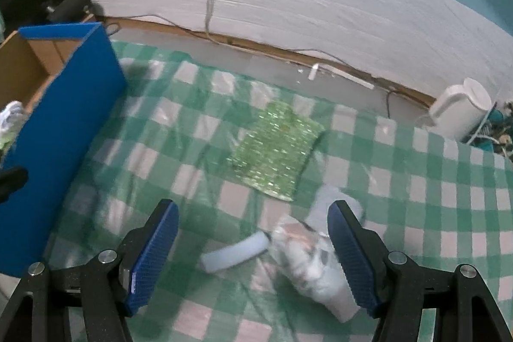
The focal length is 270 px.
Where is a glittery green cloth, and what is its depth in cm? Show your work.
Pixel: (269, 159)
Opposite edges: (247, 135), (305, 162)
Size in the image = sqrt((305 - 247)^2 + (162 - 135)^2) = 64 px
Physical size: about 7.4 cm
Distance from the camera = focal length * physical size / size in the image = 270 * 7.4 / 64 = 31.2 cm
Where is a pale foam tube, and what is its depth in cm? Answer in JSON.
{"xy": [215, 261], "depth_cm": 23.7}
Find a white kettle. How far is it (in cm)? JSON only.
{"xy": [460, 108], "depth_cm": 58.6}
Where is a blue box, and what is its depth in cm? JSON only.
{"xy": [65, 73], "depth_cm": 22.4}
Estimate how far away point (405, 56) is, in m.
0.732
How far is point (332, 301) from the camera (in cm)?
19.9
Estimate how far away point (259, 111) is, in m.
0.328
